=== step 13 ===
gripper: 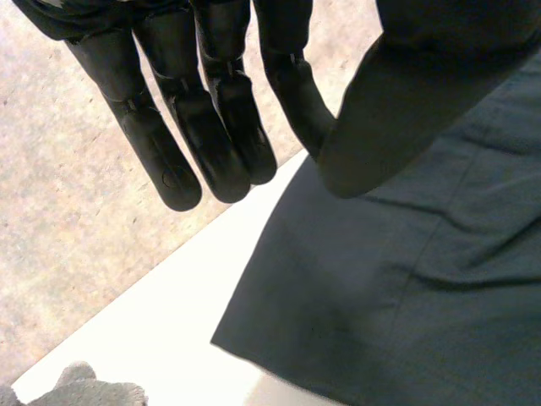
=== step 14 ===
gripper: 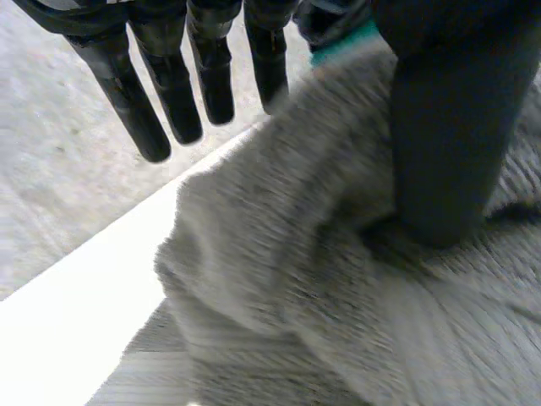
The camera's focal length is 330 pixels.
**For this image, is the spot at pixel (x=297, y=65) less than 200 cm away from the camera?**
yes

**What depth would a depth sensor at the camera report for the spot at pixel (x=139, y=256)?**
approximately 40.2 cm

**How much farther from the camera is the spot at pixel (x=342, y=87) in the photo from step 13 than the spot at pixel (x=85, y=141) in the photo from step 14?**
27.1 cm

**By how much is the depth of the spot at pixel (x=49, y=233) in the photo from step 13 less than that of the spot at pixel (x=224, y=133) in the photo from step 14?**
21.4 cm

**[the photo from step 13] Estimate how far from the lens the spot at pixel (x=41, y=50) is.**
approximately 54.3 cm

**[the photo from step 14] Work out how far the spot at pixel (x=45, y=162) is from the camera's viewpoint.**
approximately 53.3 cm

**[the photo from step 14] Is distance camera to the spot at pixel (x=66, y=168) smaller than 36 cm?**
no

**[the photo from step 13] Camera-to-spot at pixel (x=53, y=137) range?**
approximately 56.3 cm

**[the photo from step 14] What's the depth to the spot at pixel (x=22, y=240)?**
approximately 51.1 cm

